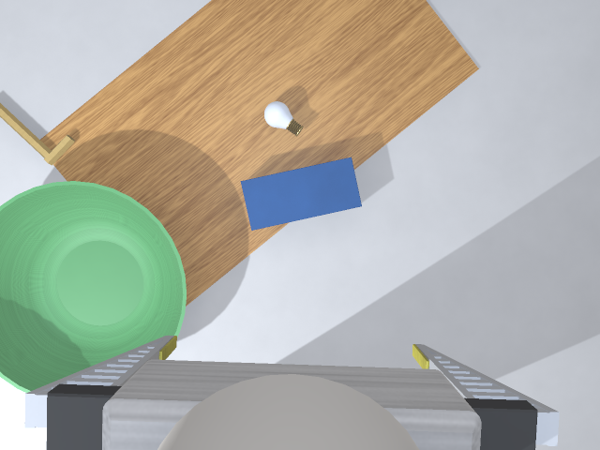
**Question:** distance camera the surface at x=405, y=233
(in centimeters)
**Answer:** 41.7

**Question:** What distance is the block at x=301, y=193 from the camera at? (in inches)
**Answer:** 15.1

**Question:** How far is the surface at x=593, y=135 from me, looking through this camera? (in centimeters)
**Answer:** 41.8

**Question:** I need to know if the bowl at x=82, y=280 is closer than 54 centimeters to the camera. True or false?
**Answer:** true

